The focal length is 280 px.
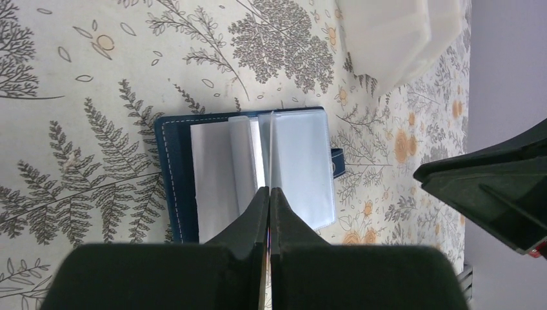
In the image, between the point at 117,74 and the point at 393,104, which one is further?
the point at 393,104

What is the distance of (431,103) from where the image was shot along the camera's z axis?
0.463m

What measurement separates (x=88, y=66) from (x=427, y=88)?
1.542 feet

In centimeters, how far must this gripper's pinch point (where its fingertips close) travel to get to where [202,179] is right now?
4.4

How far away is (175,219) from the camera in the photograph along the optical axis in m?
0.159

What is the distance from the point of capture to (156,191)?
0.154 meters

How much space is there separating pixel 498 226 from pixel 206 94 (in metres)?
0.222

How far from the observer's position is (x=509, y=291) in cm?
61.7

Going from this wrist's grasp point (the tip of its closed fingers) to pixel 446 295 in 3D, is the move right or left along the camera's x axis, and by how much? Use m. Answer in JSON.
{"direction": "right", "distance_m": 0.021}

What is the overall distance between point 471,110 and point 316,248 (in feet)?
2.667

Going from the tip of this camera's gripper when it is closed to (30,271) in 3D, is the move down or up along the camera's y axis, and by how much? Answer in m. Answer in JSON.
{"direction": "down", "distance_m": 0.030}

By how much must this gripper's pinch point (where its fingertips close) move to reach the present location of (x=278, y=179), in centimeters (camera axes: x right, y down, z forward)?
(0.5, -0.3, 5.2)

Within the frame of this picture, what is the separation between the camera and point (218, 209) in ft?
0.574

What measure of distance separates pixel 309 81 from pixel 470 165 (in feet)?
0.463

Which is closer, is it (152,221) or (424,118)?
(152,221)

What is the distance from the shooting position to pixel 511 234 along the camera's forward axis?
192mm

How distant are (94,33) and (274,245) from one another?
0.443 ft

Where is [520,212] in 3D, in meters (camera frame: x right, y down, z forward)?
(0.167, 0.037, 0.186)

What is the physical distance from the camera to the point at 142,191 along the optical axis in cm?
14.9

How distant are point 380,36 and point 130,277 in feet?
0.910

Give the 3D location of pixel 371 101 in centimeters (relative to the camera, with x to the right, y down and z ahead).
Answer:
(11.3, -6.6, 32.4)

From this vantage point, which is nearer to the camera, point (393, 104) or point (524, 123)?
point (393, 104)

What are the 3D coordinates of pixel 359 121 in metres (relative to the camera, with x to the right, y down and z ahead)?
(0.093, -0.040, 0.304)

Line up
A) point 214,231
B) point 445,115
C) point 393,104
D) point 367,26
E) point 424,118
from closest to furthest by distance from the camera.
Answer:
point 214,231, point 367,26, point 393,104, point 424,118, point 445,115

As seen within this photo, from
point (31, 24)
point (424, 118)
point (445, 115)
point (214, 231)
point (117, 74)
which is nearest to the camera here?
point (31, 24)

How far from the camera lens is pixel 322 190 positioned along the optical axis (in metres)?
0.225

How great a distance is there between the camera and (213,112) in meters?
0.179
